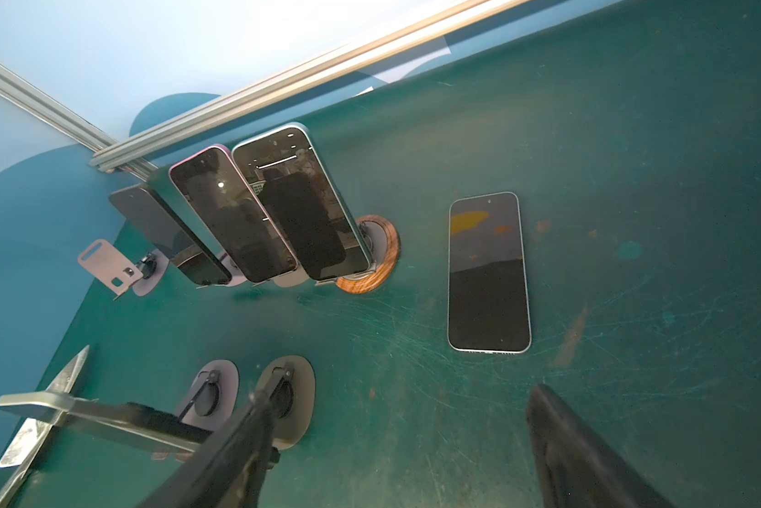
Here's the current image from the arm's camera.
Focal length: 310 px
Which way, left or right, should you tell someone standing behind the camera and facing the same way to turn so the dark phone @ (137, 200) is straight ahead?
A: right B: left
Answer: B: left
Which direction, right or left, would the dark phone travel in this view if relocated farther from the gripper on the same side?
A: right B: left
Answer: B: left
